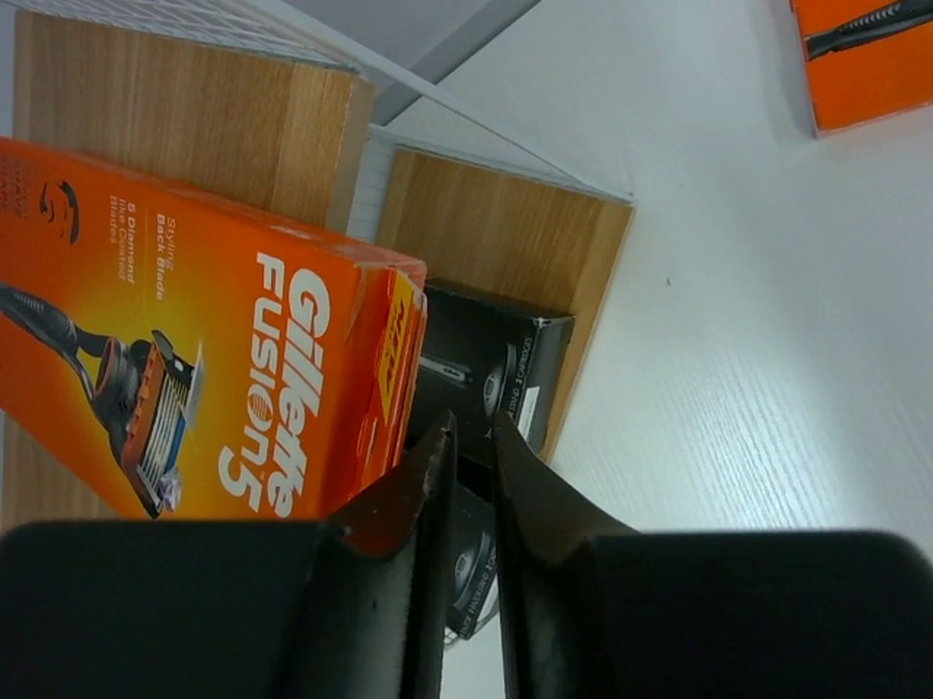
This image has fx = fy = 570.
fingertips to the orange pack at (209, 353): 2.6 in
